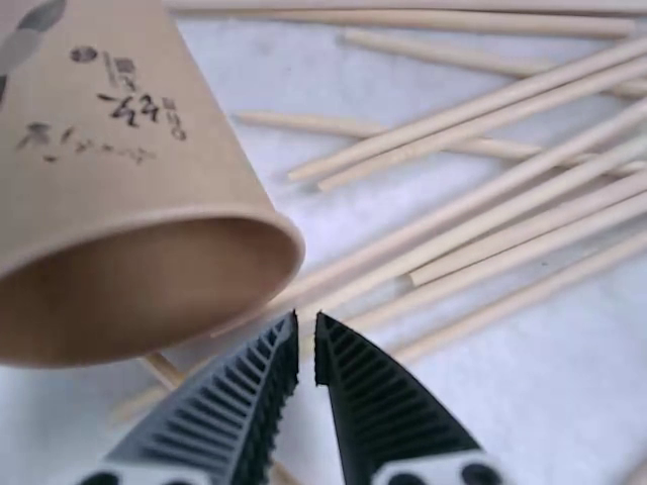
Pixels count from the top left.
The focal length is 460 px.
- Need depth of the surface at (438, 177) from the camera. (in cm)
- 14.6 centimetres.
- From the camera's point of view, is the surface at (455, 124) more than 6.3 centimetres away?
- Yes.
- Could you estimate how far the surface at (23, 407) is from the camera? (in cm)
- 14.8 centimetres.
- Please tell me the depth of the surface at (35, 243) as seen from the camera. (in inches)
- 2.8 inches.
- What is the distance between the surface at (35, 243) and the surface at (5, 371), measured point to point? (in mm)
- 109 millimetres.
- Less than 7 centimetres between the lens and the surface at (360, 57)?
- No.
